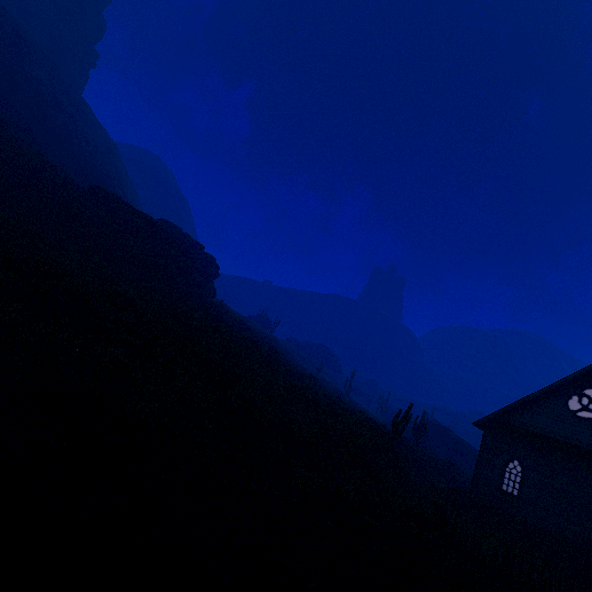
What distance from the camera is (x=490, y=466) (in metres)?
21.9

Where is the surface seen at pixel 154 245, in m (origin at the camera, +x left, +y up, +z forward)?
(13.27, 4.77, 34.86)

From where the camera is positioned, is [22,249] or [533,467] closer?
[22,249]

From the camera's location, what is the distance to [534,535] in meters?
19.4

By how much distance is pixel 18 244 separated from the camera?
1788cm

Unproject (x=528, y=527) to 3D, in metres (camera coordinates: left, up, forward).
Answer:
(-12.63, -12.53, 19.73)

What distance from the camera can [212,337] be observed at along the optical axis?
22.7 m

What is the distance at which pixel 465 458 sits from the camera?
152 feet

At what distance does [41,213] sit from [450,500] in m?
31.4

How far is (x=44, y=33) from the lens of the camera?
54.6m

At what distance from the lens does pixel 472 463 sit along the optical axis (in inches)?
1815

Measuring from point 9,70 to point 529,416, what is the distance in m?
59.6

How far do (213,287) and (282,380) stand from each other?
23784 millimetres

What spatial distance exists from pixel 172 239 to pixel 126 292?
16.7 metres

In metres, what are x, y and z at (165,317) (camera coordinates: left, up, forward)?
(6.83, -1.11, 19.61)

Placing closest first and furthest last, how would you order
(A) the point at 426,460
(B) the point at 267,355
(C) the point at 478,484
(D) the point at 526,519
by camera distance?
(D) the point at 526,519 < (C) the point at 478,484 < (B) the point at 267,355 < (A) the point at 426,460

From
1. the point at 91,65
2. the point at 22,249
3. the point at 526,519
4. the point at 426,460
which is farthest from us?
the point at 91,65

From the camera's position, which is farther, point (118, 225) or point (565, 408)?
point (118, 225)

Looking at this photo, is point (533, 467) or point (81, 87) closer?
point (533, 467)

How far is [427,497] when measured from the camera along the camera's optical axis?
20.3 m

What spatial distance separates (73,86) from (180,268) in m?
39.0

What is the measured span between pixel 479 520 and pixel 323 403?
35.5ft

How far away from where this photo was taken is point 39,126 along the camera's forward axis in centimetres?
4195
